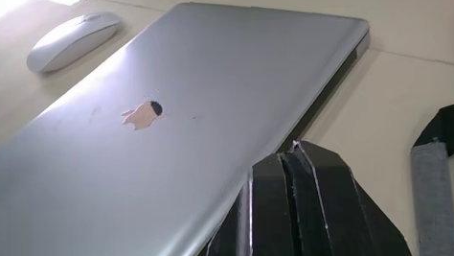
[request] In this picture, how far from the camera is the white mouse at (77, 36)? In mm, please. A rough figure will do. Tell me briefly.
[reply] It's 401 mm away.
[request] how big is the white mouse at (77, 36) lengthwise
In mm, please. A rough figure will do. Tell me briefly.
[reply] Maybe 110 mm.
